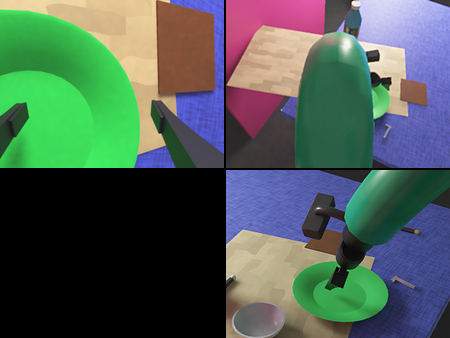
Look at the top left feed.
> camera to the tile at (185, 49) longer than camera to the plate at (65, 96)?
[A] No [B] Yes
B
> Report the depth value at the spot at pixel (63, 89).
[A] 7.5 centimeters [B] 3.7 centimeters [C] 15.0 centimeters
C
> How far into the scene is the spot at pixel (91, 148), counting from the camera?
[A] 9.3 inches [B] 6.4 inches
B
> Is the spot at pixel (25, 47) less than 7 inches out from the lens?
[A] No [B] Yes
B
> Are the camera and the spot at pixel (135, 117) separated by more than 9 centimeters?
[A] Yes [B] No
A
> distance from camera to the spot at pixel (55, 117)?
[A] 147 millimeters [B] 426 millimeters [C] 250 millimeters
A
